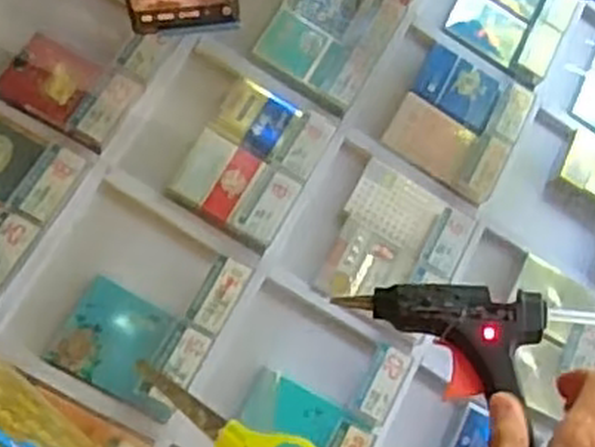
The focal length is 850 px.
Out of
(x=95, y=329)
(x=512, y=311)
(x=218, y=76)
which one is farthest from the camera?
(x=218, y=76)

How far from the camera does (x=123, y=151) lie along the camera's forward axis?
64.5 cm

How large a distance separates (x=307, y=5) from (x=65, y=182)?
242 mm

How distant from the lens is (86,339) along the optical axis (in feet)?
1.99

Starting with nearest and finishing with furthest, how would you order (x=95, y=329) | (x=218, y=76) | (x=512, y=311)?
(x=512, y=311) → (x=95, y=329) → (x=218, y=76)

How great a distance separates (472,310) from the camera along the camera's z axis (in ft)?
1.59

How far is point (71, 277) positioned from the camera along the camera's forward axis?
0.62 m

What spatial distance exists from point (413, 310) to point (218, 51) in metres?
0.30

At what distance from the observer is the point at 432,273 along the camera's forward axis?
2.168ft

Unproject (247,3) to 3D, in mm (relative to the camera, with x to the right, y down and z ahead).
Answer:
(-41, -182, 698)

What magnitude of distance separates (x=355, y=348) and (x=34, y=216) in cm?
24.5

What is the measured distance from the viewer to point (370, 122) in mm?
693

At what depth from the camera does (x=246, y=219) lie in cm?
63.5

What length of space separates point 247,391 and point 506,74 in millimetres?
350

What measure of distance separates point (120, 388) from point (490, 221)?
314 millimetres

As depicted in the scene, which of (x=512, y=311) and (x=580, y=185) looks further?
(x=580, y=185)

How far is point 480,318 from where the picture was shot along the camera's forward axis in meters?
0.48

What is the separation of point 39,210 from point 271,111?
182 mm

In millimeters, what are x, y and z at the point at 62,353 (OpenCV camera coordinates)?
(-155, 85, 597)

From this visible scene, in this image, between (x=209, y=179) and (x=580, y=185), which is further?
(x=580, y=185)

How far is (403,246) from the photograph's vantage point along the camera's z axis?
2.193 ft

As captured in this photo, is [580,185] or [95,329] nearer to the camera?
[95,329]

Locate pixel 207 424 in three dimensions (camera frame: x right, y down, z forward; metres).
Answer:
(-0.049, 0.111, 0.496)
